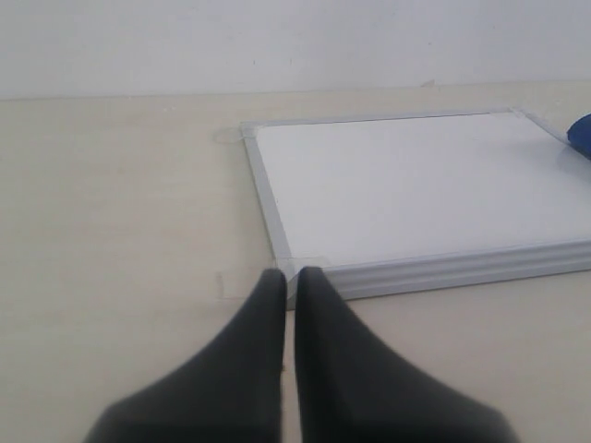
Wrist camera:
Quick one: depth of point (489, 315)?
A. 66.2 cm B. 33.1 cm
B
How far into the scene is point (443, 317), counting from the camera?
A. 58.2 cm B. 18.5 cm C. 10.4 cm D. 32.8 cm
D
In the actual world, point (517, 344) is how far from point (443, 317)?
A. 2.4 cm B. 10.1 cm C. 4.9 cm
C
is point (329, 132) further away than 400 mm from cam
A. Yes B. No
A
